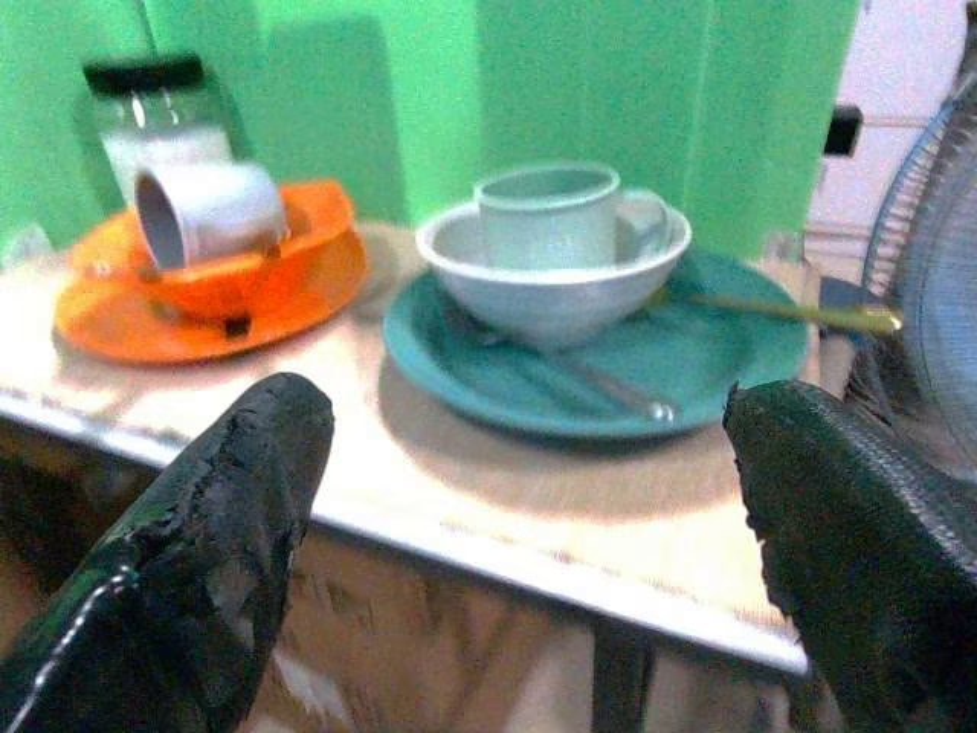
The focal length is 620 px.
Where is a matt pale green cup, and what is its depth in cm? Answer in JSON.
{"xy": [550, 214], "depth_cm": 30.6}
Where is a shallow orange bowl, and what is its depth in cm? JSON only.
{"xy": [254, 260], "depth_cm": 34.6}
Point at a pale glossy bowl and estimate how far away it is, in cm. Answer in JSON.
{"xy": [535, 289], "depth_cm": 28.2}
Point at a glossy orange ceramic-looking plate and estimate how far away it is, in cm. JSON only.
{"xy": [200, 310], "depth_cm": 37.4}
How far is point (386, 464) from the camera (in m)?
0.267
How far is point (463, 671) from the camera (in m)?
0.645
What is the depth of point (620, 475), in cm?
25.6
